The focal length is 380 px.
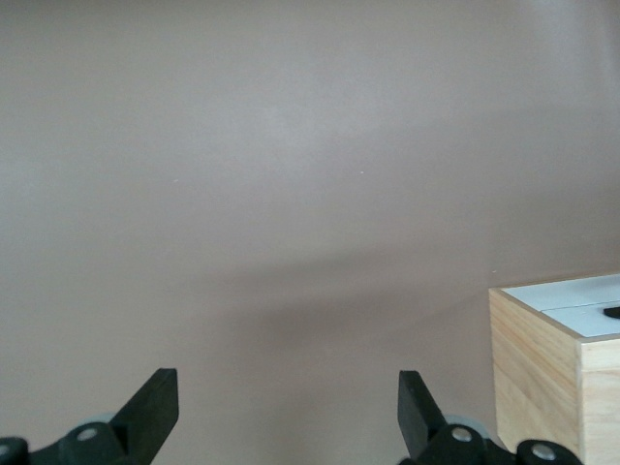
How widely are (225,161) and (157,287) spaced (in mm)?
221

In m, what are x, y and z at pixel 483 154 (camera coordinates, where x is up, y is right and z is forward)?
(0.123, 0.255, 0.557)

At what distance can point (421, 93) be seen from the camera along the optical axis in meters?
0.543

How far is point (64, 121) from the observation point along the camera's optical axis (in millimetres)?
541

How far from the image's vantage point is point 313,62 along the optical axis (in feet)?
1.750

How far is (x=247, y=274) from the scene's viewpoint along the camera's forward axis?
0.578 m

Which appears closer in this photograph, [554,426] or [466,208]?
[554,426]

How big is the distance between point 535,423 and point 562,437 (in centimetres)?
6.1

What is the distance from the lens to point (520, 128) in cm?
55.3

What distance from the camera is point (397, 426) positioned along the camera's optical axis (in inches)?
24.34

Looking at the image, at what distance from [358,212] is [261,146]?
6.87 inches

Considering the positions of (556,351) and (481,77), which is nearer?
(556,351)

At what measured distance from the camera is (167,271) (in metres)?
0.576

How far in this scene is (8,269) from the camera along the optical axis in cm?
57.1

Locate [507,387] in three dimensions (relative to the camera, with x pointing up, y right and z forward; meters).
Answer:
(-0.230, 0.295, 0.566)

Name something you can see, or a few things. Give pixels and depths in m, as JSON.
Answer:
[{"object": "oak casing", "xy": [538, 373], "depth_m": 0.472}]

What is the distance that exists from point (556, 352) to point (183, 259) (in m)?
0.508

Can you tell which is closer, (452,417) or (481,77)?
(481,77)
